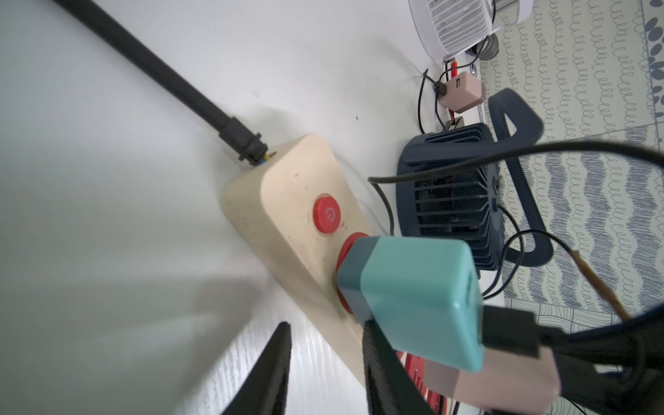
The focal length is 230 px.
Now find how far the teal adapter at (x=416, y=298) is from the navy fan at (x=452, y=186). 14.2 centimeters
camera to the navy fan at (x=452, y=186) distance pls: 18.7 centimeters
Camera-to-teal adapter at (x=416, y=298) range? 7.1 centimeters
